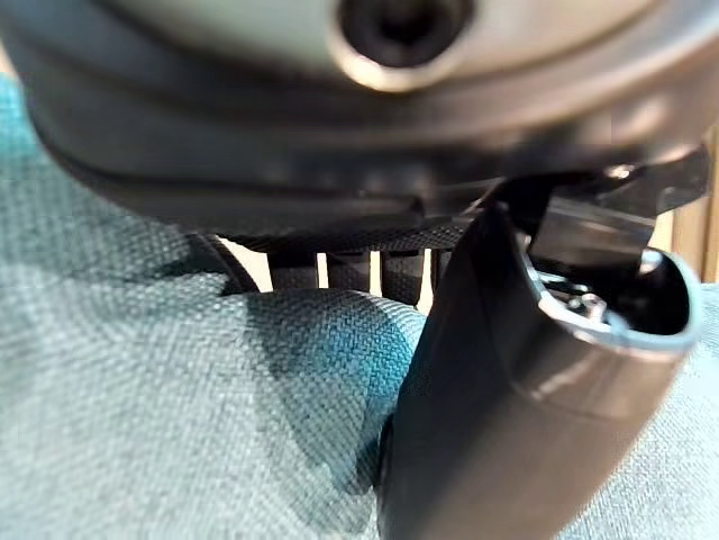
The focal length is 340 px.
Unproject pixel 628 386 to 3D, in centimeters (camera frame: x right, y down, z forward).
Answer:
(4.2, 1.7, 5.6)

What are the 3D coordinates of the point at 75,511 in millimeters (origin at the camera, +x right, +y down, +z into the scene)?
(-72, 55, 81)

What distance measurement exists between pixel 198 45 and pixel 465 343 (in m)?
0.063

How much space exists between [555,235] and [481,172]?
20 mm

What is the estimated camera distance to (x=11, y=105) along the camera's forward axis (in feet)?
0.258

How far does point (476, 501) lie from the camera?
0.247 feet

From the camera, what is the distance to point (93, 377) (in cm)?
8.5

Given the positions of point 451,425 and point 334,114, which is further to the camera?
point 451,425

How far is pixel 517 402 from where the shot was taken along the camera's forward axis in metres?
0.062

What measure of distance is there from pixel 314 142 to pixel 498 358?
49mm

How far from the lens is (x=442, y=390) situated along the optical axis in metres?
0.075

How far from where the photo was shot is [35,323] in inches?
3.15

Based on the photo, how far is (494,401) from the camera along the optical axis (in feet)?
0.212

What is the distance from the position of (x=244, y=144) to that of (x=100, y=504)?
3.73 inches

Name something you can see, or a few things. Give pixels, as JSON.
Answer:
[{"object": "cloth", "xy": [167, 428]}]

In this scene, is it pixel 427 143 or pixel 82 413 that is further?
pixel 82 413

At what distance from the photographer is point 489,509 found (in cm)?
7.5
